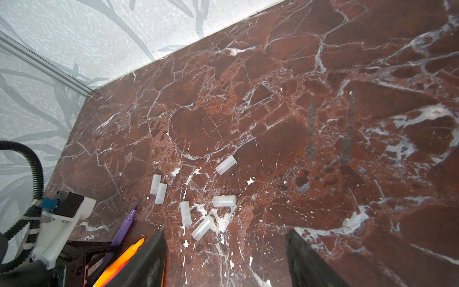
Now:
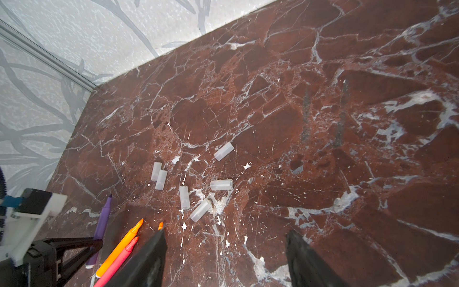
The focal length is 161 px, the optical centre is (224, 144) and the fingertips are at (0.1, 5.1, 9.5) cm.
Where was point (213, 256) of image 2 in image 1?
[217, 277]
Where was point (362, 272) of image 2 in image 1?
out of view
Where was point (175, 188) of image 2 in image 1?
[176, 202]
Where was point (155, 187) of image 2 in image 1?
[155, 201]
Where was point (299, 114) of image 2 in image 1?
[304, 127]
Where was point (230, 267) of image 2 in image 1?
out of view
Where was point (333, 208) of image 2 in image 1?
[342, 229]
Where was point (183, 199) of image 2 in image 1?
[184, 215]
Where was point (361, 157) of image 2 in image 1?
[370, 175]
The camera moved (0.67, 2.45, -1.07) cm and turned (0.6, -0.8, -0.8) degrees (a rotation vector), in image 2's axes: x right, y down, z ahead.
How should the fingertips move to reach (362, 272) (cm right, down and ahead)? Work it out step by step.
Match in image 1: out of view, so can't triangulate
Estimated depth: about 16.8 cm
Right of the camera: about 14.4 cm
Down from the camera: about 12.5 cm
Offset = (right, down, depth) - fingertips = (14.4, 12.5, 16.8) - (0.1, 5.1, 9.5) = (14.3, 7.4, 7.3) cm
Would the fingertips close on that exact spot? no
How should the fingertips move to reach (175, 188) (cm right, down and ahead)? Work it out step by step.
Match in image 1: (176, 202)
Lens distortion: small
With the camera's turn undone = (176, 202) rotated by (-0.6, 0.8, 0.8) degrees = (177, 203)
Disparity in y = 203 - 188 = 15 px
Pixels from centre = 203 - 144 = 59 px
Depth = (focal length * move down - pixels from centre * move ahead) / disparity = (161 * 2.45 - 59 * (-1.07)) / 15 = (394.45 - (-63.13)) / 15 = 457.58 / 15 = 30.5 cm
Right of the camera: about -9.2 cm
Down from the camera: about 7.7 cm
Offset = (right, down, depth) - fingertips = (-9.2, 7.7, 30.5) - (0.1, 5.1, 9.5) = (-9.3, 2.6, 21.0) cm
Would the fingertips close on that exact spot? no
